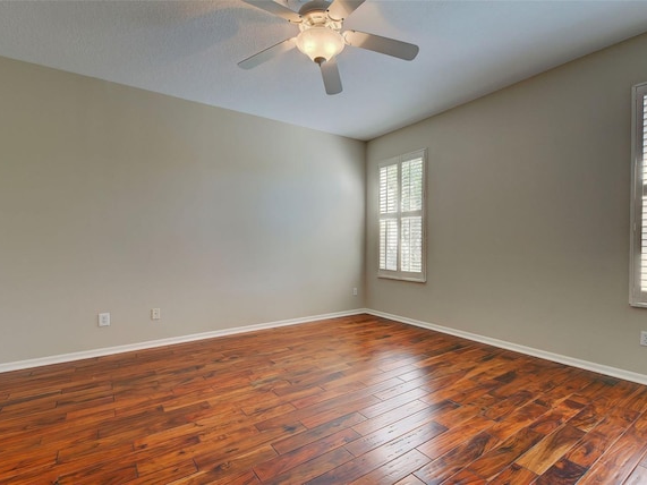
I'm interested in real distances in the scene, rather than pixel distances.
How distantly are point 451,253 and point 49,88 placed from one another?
14.4 feet

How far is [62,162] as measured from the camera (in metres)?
3.03

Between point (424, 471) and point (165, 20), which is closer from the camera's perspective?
point (424, 471)

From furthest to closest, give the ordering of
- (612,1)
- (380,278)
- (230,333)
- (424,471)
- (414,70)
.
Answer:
(380,278) → (230,333) → (414,70) → (612,1) → (424,471)

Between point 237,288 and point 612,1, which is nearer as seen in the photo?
point 612,1

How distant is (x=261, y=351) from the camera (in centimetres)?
327

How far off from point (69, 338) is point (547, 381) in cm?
417

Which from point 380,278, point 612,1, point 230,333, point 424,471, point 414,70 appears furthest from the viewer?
point 380,278

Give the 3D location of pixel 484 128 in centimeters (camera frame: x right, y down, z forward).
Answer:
(177, -125, 351)

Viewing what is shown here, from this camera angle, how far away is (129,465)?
161cm

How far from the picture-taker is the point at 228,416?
81.2 inches

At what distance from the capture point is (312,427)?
1.92 m

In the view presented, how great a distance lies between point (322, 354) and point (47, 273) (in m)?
2.63

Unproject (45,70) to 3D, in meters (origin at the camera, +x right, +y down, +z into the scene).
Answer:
(-2.49, -1.54, 2.95)

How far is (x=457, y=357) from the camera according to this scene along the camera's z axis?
306 centimetres

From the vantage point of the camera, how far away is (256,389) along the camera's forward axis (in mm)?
2442

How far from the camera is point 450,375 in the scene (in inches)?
104

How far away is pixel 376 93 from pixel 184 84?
1.96 metres

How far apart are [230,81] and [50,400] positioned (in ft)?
9.82

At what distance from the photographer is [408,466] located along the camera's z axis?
1.58 m

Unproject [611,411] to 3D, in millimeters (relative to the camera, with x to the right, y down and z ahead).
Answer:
(1863, 1096, 2052)

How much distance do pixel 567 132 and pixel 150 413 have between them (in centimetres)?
398

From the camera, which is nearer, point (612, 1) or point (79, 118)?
point (612, 1)
